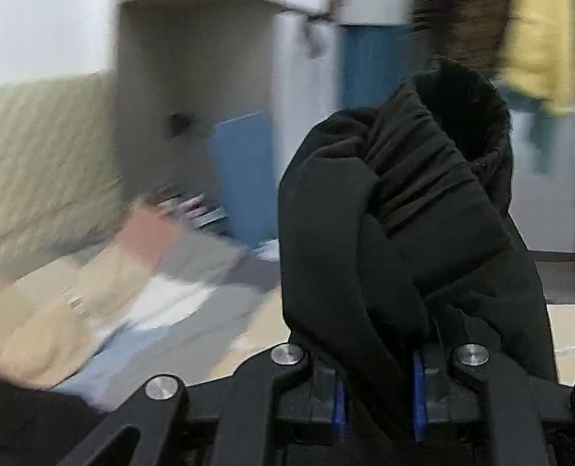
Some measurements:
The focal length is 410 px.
depth from camera for the spot at pixel 335,86
(Unit: centimeters) Return JSON. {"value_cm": 192.3}
What is the depth value of the spot at pixel 112,226, in centimeters? Return JSON. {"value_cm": 125.7}
The spot at pixel 76,153 closer than the spot at pixel 538,112? Return JSON. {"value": true}
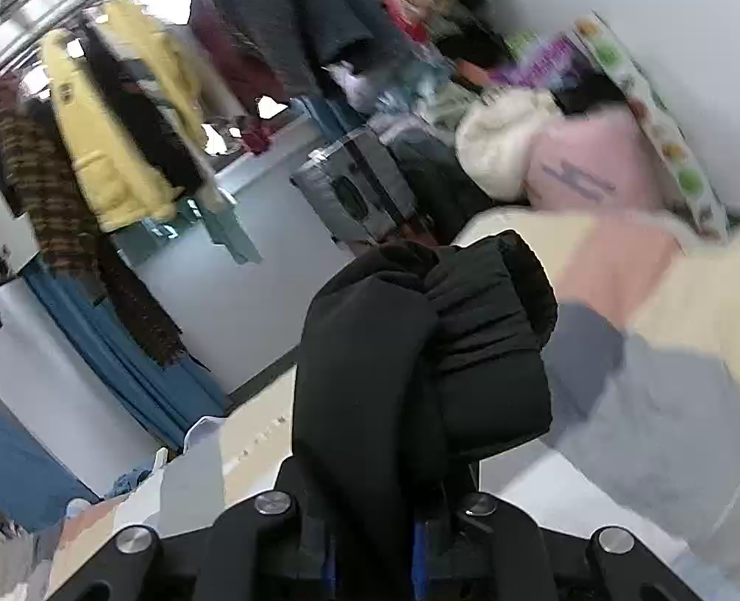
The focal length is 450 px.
depth from camera for the spot at pixel 560,315
(Unit: centimeters) Return JSON. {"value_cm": 54.6}
What is the depth value of the spot at pixel 1,310, in centimeters? Return JSON. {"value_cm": 138.6}
The spot at pixel 730,493 closer than the spot at pixel 468,104? Return JSON. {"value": true}
